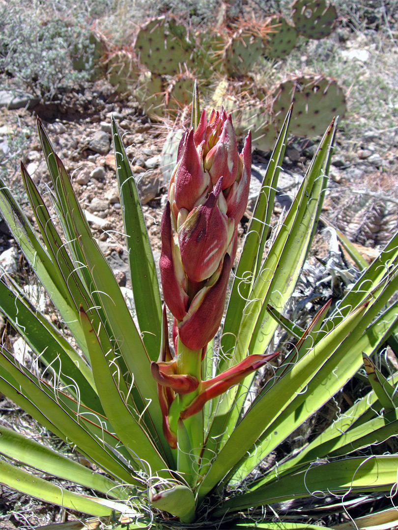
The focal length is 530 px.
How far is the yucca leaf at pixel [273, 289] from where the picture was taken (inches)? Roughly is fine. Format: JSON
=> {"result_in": 28}
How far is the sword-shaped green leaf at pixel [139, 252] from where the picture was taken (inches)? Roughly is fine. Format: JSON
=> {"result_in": 28}
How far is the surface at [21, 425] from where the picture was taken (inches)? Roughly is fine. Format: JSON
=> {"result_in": 31}
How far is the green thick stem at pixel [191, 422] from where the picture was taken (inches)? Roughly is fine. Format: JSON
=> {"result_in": 24}
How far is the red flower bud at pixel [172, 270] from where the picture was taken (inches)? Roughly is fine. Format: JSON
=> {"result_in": 20}
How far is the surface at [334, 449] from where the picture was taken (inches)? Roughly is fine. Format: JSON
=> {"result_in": 26}
